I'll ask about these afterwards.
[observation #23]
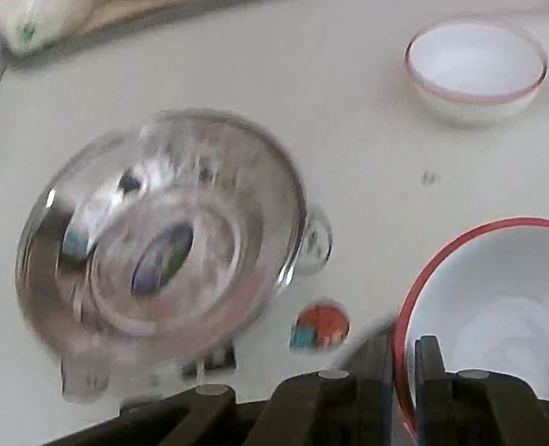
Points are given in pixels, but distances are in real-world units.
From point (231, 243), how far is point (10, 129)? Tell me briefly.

Looks like 24 cm.

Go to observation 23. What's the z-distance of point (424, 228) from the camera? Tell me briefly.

About 30 cm from the camera.

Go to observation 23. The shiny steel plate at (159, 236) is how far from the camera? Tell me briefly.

Roughly 32 cm from the viewpoint.

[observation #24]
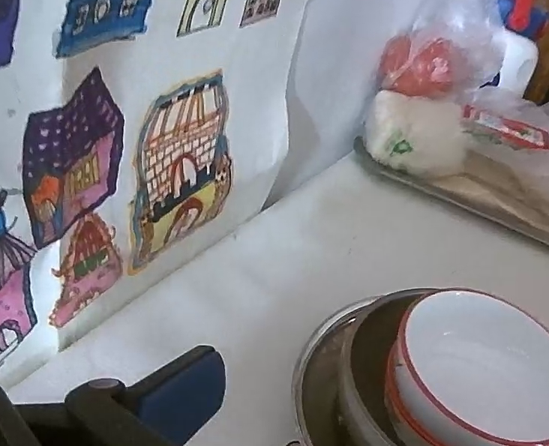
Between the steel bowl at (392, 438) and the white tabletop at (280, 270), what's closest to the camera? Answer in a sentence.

The closer one is the steel bowl.

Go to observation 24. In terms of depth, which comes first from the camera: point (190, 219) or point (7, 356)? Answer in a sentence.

Point (7, 356) is the nearer one.

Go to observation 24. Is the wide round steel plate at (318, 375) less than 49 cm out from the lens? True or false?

true

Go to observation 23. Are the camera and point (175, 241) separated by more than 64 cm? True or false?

false

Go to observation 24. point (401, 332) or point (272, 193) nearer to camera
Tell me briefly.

Should be point (401, 332).

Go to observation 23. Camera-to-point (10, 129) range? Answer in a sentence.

The camera is 42 cm from point (10, 129).

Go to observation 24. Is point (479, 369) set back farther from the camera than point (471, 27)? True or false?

false

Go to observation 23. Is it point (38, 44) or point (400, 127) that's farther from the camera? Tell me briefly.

point (38, 44)

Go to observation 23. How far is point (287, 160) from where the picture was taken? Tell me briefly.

Close to 30 cm.

